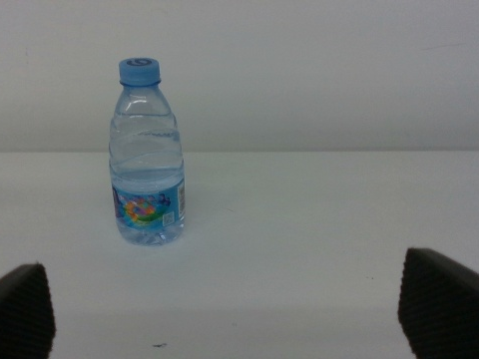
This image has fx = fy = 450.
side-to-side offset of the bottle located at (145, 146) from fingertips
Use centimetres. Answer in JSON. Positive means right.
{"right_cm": -5.8}
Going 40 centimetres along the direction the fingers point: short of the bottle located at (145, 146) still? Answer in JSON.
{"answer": false}
